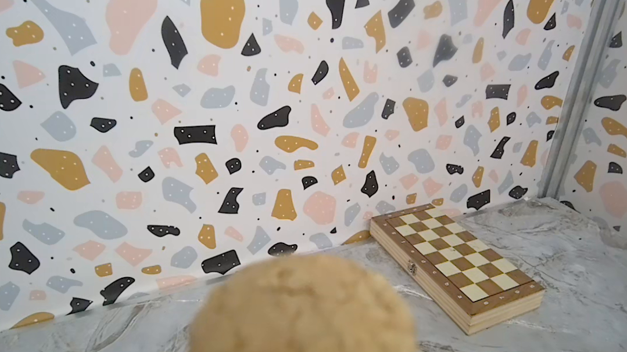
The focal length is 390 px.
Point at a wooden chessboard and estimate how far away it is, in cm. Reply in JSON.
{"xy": [474, 283], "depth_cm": 51.6}
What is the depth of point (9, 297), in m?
0.51
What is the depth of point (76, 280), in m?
0.53
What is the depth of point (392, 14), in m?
0.53
